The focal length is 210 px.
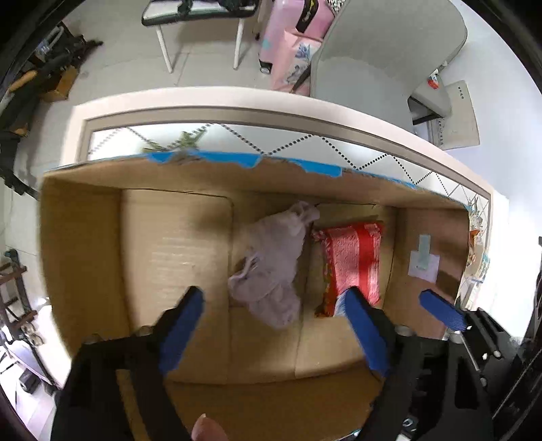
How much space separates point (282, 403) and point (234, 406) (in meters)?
0.056

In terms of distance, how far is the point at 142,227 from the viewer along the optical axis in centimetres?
17.1

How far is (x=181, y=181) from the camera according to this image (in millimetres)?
127

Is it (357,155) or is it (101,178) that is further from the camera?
(357,155)

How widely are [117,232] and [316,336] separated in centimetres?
25.0

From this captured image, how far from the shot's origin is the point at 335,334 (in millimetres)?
232

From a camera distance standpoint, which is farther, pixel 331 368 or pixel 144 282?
pixel 331 368

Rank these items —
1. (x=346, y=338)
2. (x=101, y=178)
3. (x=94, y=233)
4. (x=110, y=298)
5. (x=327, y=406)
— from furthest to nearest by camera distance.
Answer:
(x=346, y=338) > (x=327, y=406) > (x=110, y=298) > (x=94, y=233) > (x=101, y=178)

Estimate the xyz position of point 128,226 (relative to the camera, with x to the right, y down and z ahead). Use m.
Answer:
(-0.141, -0.004, 0.167)

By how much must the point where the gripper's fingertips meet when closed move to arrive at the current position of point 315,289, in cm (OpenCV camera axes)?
(4.6, 2.9, 8.5)

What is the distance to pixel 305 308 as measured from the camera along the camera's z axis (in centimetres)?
21.7

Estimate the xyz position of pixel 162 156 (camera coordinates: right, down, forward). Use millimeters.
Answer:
(-47, -31, 75)

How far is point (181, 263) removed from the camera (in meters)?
0.184

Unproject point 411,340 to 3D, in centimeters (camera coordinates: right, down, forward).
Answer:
(5.9, 4.6, 6.4)

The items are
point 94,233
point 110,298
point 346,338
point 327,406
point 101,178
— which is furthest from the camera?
point 346,338

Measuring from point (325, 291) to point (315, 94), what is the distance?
1.731 feet

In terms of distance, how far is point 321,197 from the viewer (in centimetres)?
20.2

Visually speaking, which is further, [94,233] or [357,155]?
[357,155]

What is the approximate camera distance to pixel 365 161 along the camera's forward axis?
8.51 inches

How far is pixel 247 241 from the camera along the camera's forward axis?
0.195 metres

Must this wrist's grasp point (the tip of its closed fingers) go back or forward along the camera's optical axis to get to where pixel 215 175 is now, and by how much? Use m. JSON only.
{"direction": "back", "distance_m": 0.021}

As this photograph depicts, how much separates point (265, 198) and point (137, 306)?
17.8cm

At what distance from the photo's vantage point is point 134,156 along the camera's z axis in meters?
0.074

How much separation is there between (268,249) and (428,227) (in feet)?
0.569

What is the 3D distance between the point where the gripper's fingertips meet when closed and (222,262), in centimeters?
7.8

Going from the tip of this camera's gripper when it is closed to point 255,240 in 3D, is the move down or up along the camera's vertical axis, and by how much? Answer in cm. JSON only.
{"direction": "up", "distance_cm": 2.7}

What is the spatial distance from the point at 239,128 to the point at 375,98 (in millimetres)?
575
